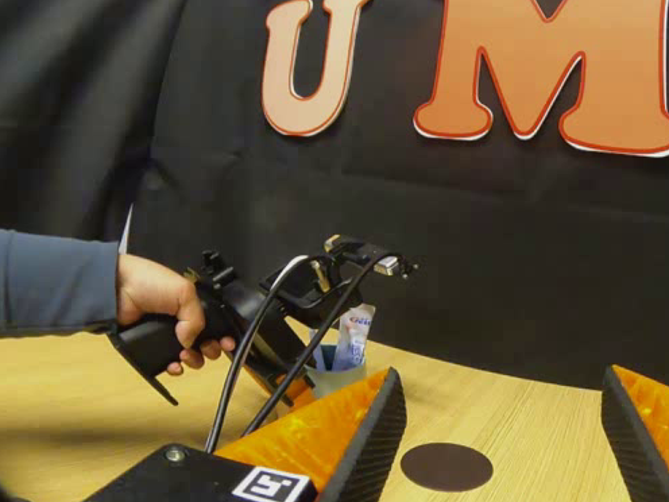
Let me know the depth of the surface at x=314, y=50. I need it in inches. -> Roughly 27.5 inches.
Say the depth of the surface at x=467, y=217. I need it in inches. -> Roughly 21.5 inches.
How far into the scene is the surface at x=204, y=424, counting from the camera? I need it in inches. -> Roughly 17.6 inches.
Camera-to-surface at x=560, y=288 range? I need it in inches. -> Roughly 18.8 inches.
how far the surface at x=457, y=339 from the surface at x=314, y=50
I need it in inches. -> Roughly 23.4 inches.
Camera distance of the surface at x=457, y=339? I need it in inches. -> Roughly 23.8 inches.
